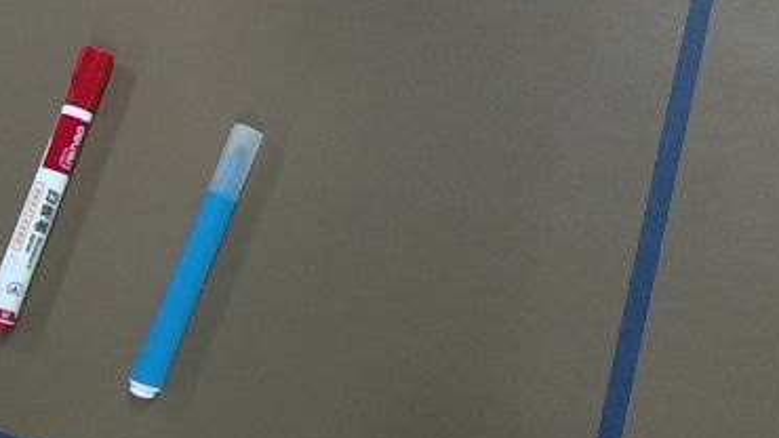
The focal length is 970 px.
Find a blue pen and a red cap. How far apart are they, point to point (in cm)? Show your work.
Blue pen: at (152, 367), depth: about 44.2 cm
Red cap: at (91, 74), depth: about 48.1 cm
Gap across the image: about 14.1 cm
Depth gap = 48.1 - 44.2 = 3.9 cm
Distance = sqrt(gap across the image^2 + depth gap^2) = sqrt(14.1^2 + 3.9^2) = 14.6 cm
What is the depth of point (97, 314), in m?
0.463
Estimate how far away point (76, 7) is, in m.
0.503
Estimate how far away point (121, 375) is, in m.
0.454
